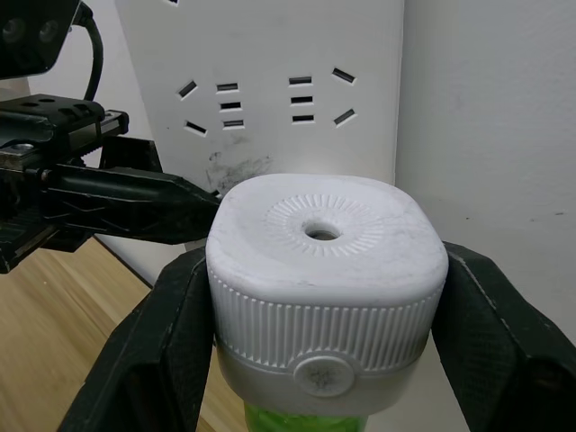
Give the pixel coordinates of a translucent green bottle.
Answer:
(301, 419)

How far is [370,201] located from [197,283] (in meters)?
0.051

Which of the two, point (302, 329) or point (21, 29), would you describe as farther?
point (21, 29)

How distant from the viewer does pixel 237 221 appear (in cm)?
8.5

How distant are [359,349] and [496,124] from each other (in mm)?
97

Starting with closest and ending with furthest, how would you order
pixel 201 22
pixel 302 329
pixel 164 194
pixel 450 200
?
pixel 302 329 → pixel 201 22 → pixel 164 194 → pixel 450 200

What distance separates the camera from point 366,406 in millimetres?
83

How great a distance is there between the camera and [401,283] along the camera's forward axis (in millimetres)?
69

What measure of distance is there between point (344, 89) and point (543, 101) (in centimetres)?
6.5

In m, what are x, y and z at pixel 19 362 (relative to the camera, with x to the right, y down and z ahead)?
(-0.263, 0.144, 0.341)

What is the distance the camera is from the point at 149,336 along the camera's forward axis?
61 mm

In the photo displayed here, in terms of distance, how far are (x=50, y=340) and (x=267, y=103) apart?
1.268ft

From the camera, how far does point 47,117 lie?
4.96 inches

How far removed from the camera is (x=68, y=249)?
14.5 cm

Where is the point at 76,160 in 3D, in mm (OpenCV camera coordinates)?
(-83, -21, 137)

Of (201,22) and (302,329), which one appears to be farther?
(201,22)

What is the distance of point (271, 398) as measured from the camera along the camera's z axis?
0.267 ft

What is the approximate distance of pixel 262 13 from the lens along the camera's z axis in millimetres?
97
